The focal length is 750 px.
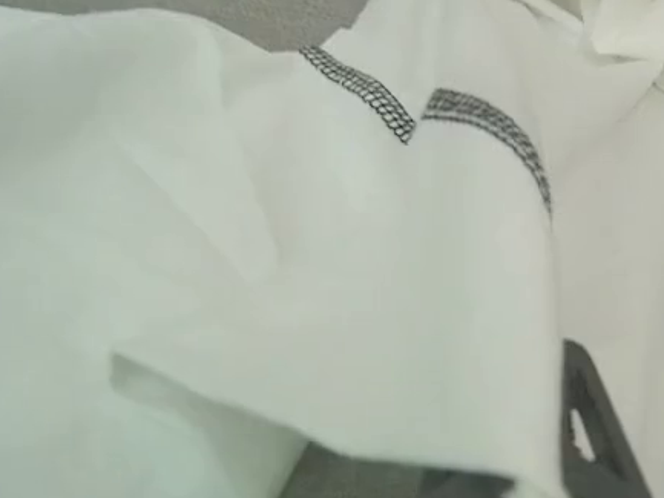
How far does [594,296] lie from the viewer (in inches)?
8.22

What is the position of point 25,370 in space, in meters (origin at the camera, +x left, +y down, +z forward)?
(0.056, 0.023, 0.164)

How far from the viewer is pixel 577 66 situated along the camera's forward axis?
0.960 feet

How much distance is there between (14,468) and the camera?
0.500ft

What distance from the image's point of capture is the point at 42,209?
0.18 metres

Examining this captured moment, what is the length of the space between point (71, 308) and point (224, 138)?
0.06 m

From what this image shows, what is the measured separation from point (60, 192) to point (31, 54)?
34 millimetres

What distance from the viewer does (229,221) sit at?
19.2 centimetres

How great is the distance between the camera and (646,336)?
0.667 feet

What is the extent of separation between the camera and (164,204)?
0.19 m

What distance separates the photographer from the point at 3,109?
18.9cm

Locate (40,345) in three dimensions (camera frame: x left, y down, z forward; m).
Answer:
(0.054, 0.019, 0.167)

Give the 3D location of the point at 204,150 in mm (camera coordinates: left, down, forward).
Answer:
(30, -24, 203)

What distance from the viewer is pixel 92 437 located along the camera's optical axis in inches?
6.20
